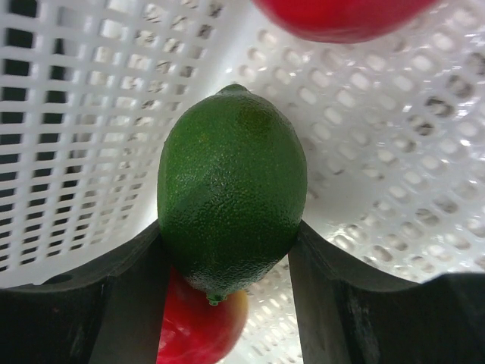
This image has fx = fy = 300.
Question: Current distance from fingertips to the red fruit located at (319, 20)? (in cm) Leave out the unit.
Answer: 9.6

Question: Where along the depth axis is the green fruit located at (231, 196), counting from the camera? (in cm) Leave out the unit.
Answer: 9.9

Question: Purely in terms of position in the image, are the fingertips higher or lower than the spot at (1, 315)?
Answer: higher

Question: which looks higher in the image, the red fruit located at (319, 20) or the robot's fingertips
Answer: the red fruit located at (319, 20)

